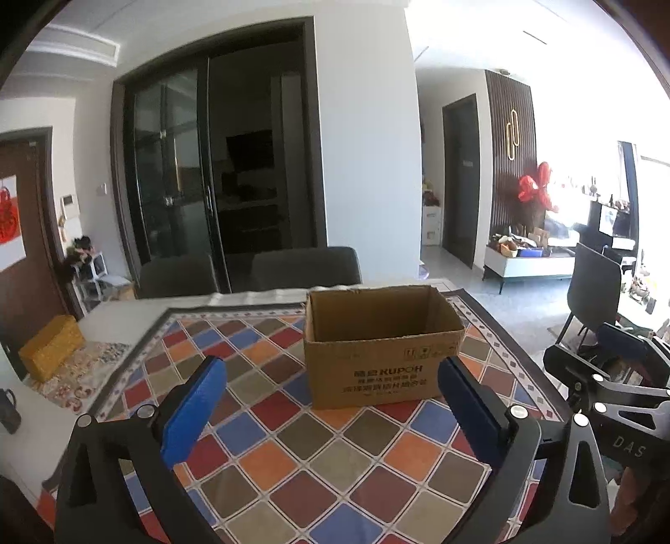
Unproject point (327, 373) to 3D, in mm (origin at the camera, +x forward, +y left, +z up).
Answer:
(351, 7, -125)

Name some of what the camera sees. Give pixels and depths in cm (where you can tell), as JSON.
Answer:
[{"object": "checked tablecloth", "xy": [293, 460], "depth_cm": 30.5}, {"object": "yellow block", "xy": [52, 345]}, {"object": "bare table", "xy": [126, 310], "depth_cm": 74.5}, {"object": "cardboard box", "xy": [377, 368], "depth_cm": 34.9}]

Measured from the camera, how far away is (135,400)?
380mm

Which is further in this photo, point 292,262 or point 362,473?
point 292,262

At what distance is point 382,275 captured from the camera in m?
1.66

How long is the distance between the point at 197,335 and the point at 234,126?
63.93 inches

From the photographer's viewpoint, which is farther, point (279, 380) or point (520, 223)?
point (520, 223)

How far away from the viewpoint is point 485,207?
2.30 m

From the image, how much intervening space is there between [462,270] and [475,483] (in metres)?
2.90

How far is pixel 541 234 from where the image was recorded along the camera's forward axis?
6.610 ft

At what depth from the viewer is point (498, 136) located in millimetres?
1844

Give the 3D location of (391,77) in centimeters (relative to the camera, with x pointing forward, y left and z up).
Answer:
(112.8, -35.4, 123.0)

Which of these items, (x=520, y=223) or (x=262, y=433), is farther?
(x=520, y=223)

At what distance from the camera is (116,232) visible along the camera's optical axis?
143.1 centimetres

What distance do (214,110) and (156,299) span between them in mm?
1453

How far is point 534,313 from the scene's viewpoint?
5.888ft

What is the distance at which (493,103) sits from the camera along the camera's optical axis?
1.70m

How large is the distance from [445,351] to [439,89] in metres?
3.83
